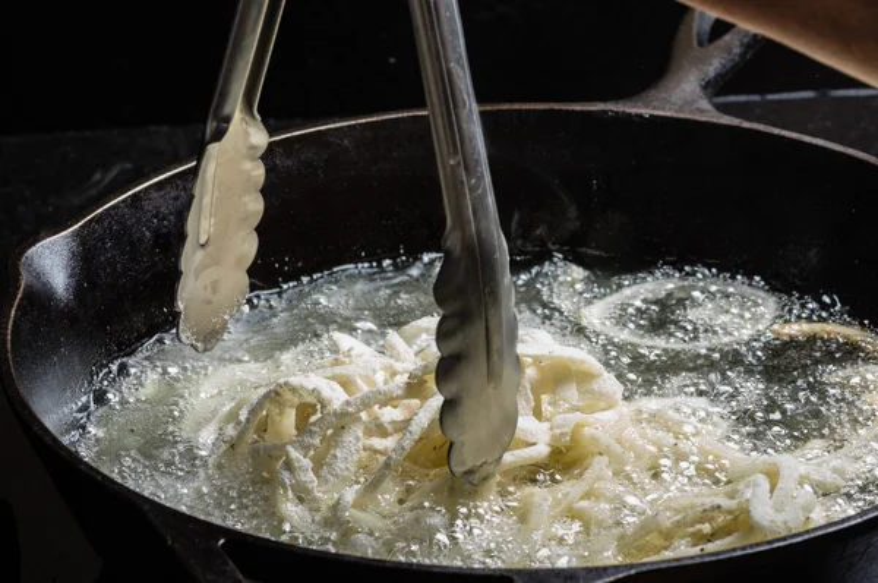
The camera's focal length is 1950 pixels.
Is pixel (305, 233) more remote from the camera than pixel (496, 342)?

Yes

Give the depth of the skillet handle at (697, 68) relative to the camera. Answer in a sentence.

The camera is separated from the skillet handle at (697, 68) by 731 millimetres.

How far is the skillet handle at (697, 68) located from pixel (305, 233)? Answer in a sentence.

The real-world distance between the skillet handle at (697, 68) and pixel (305, 233) is approximately 160 millimetres.

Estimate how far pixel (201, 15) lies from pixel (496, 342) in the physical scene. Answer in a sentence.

As the crow flies, pixel (496, 342) to pixel (201, 15) is 403 millimetres.

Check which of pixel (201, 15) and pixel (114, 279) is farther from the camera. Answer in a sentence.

Between pixel (201, 15) and pixel (114, 279), the greater distance from the camera belongs to pixel (201, 15).

